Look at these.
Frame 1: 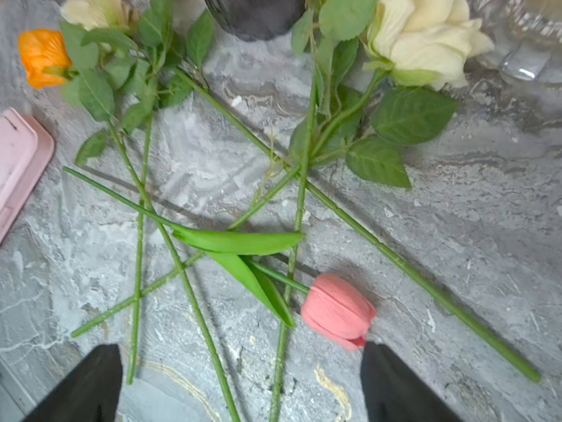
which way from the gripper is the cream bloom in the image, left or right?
Right.
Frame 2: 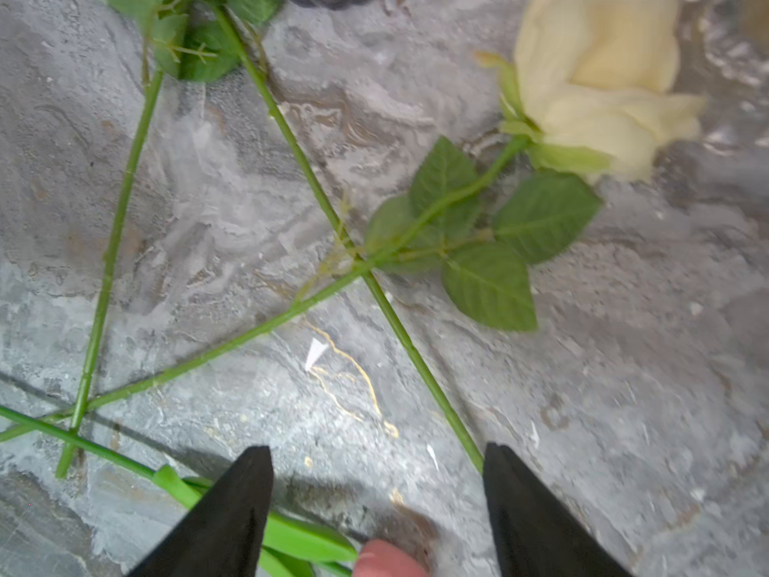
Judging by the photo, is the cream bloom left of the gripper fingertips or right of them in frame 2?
Right.
